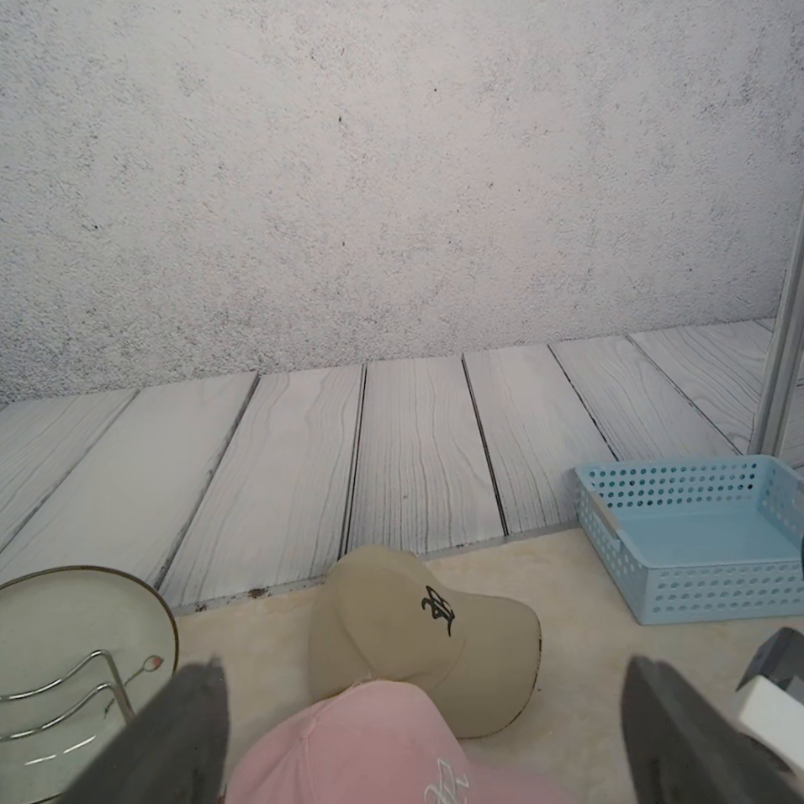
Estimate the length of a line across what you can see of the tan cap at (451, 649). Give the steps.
Real span ≈ 21.1 cm
Edge pixels: (313, 613), (536, 672)
Span in pixels = √((536 − 313)² + (672 − 613)²) = 231 px
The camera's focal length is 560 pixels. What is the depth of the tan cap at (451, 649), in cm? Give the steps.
Depth = focal length × real span / span in pixels = 560 × 21.1 / 231 = 51.2 cm
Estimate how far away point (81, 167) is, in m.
0.518
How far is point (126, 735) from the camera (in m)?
0.071
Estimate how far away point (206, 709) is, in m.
0.083
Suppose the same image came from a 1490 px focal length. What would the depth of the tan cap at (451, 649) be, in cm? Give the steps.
Depth = focal length × real span / span in pixels = 1490 × 21.1 / 231 = 136.1 cm
